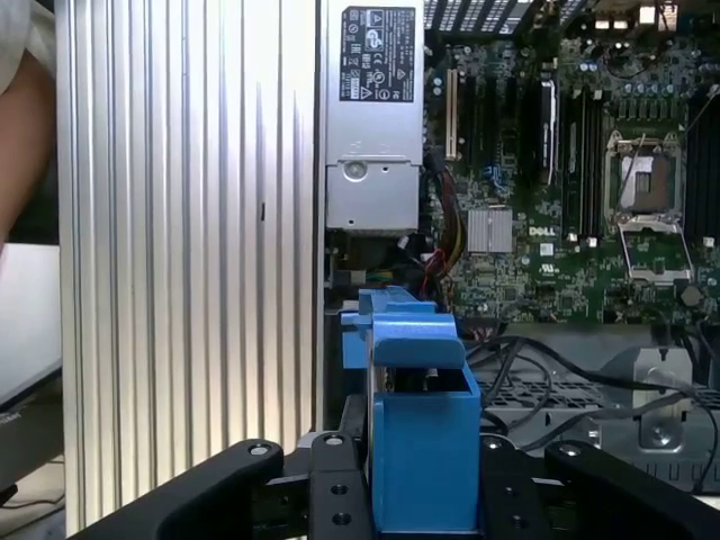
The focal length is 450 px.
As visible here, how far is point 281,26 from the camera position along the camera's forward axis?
0.46 meters

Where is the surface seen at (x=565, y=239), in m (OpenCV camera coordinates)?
(0.205, -0.037, 0.442)

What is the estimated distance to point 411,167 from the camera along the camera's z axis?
30.1 centimetres

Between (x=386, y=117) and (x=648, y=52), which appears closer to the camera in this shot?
(x=386, y=117)

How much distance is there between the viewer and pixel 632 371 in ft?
1.22

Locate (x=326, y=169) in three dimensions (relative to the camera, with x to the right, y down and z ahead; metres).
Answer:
(-0.022, -0.072, 0.301)

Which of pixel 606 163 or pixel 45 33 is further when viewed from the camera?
pixel 45 33

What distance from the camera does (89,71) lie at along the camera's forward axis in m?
0.46

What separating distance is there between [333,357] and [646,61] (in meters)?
0.42

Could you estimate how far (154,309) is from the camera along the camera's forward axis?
46.3 cm

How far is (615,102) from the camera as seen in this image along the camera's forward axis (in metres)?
0.44

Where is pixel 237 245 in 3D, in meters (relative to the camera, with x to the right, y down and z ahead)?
(-0.127, -0.032, 0.466)

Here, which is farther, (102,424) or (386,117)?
(102,424)

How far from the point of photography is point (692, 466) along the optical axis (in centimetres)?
37.0

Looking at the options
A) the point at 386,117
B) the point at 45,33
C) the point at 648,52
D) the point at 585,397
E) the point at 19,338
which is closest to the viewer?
the point at 386,117

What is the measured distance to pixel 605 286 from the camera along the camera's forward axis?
0.45 metres

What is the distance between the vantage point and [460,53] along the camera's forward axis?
437 mm

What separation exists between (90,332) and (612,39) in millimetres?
605

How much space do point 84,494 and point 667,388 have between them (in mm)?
567

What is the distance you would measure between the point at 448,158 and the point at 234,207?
0.732 ft

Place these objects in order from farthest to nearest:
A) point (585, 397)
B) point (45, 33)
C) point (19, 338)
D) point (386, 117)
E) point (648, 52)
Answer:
point (19, 338) → point (45, 33) → point (648, 52) → point (585, 397) → point (386, 117)

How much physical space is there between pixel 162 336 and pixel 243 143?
0.22 m

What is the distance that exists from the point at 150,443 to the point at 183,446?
0.116 feet
